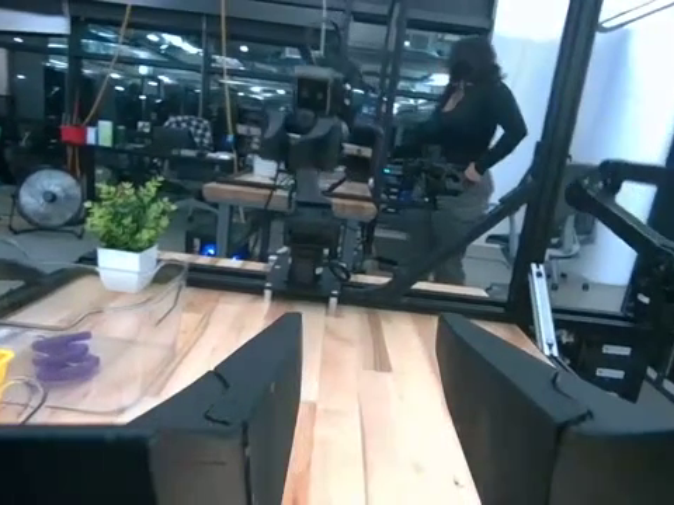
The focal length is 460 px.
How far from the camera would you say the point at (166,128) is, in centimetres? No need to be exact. 359 centimetres
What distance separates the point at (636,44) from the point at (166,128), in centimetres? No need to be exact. 356 centimetres
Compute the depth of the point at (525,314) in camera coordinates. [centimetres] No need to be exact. 77 centimetres
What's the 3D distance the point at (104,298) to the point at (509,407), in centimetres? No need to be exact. 71 centimetres
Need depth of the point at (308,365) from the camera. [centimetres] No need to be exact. 56 centimetres
